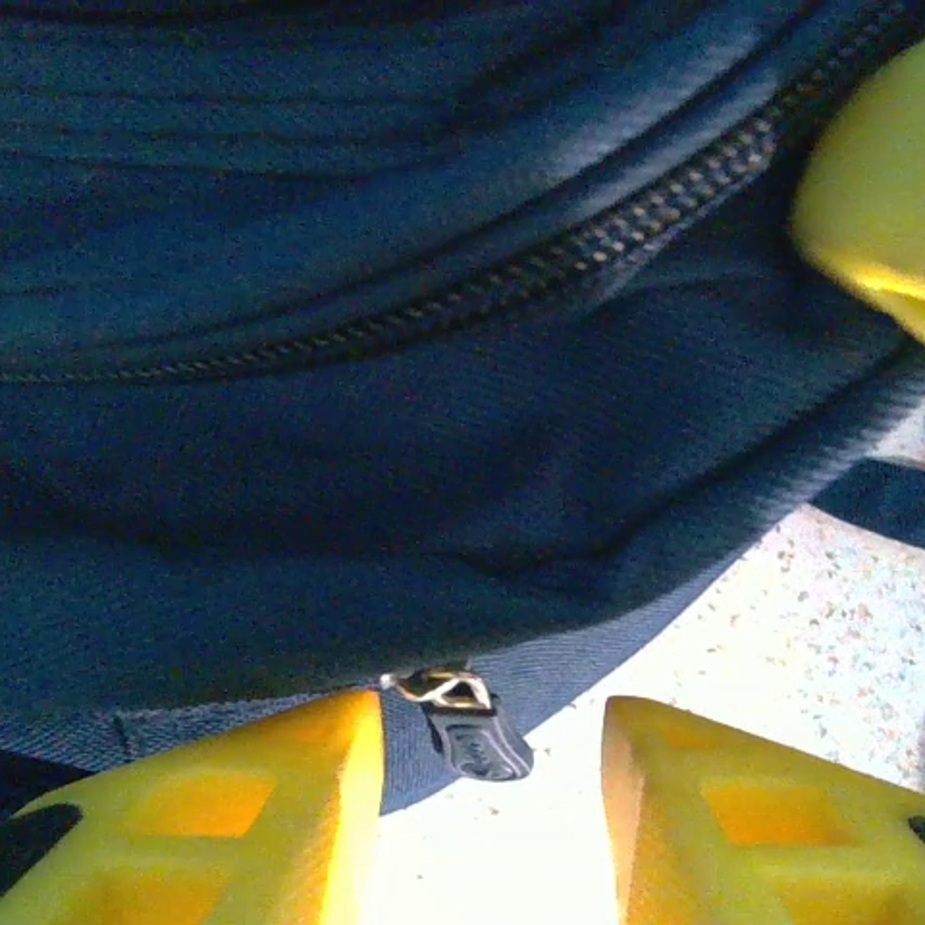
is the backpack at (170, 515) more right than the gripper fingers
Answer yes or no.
No
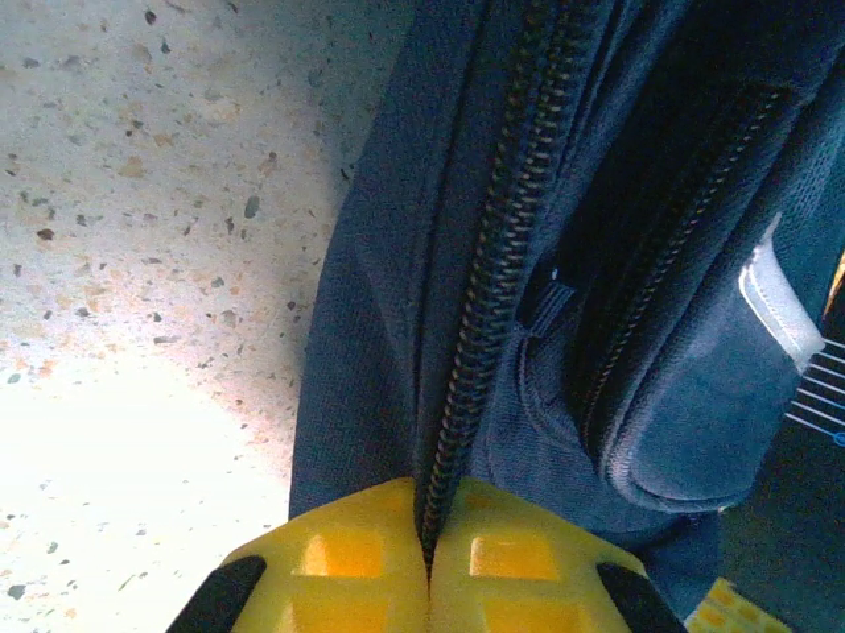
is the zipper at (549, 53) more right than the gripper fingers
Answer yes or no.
Yes
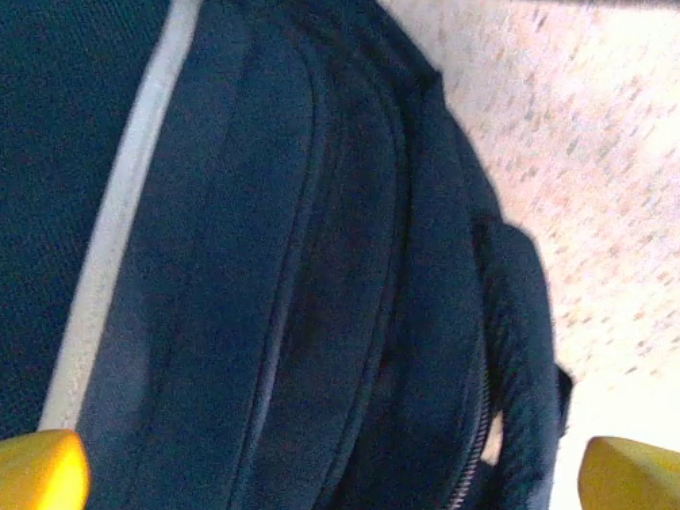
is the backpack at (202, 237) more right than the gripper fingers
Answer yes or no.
No
